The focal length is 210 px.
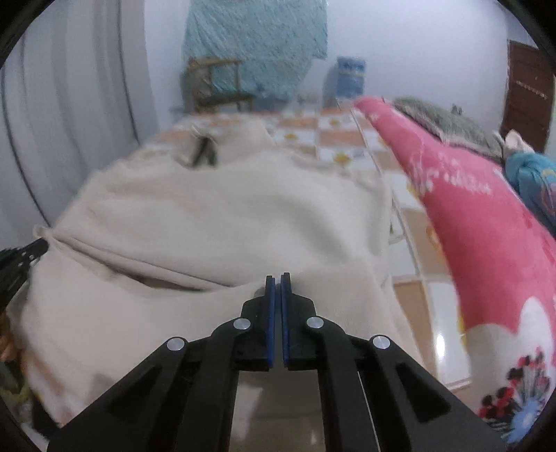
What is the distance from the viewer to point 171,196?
241mm

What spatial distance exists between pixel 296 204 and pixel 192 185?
0.437 ft

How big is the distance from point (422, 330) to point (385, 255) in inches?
2.87

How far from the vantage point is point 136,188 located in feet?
0.82

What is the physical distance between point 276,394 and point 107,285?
0.16 metres

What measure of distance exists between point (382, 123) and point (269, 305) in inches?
20.90

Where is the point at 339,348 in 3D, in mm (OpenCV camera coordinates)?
(22, 41, 64)

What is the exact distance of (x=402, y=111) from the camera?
0.50 m

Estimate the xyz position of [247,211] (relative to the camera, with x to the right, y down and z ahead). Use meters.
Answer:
(-0.028, -0.018, 0.211)

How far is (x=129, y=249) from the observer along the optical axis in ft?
0.55

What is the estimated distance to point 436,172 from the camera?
253 mm

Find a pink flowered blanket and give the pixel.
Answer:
(487, 243)

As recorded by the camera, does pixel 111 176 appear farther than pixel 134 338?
Yes

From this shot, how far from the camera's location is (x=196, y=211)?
0.22 metres

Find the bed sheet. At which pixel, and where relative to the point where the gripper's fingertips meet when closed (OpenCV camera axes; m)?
(334, 139), offset (0.118, -0.223, 0.273)

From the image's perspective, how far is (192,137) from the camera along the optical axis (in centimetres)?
30.1

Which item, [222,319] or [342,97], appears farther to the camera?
[342,97]

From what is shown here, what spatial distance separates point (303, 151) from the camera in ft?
1.19
